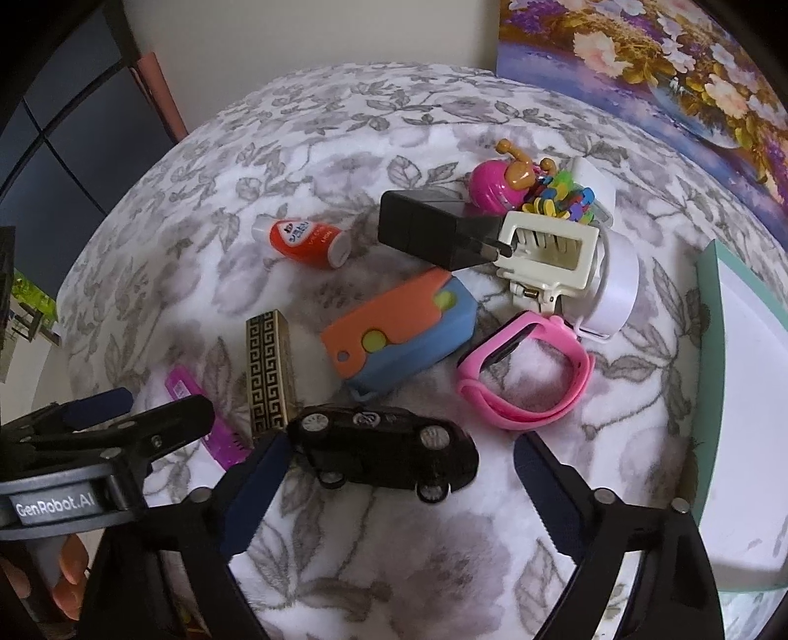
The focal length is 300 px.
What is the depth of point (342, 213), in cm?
19.1
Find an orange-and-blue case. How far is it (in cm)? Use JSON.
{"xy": [399, 330], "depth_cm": 13.0}
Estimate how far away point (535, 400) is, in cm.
13.0
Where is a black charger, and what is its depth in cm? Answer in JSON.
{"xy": [434, 231], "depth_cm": 13.0}
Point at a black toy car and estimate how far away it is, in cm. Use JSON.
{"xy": [389, 448], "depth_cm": 10.2}
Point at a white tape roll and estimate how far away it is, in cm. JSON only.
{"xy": [621, 285], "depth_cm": 10.3}
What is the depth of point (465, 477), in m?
0.100
